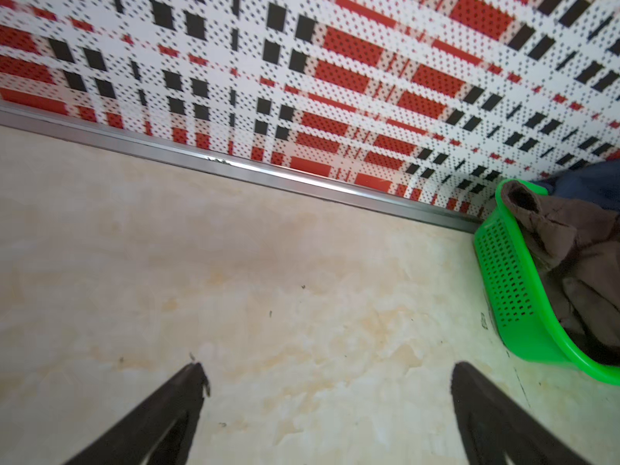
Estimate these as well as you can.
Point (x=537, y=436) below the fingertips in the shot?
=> yes
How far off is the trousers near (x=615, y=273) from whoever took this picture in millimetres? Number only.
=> 338
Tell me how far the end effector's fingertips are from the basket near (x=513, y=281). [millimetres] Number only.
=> 345
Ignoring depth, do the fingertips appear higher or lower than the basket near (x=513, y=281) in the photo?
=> lower
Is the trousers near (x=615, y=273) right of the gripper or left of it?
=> right
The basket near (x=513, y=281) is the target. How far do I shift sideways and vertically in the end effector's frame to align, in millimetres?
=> 243 to the right, 121 down
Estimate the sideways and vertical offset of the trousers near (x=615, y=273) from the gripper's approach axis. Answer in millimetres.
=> 375 to the right, 112 down
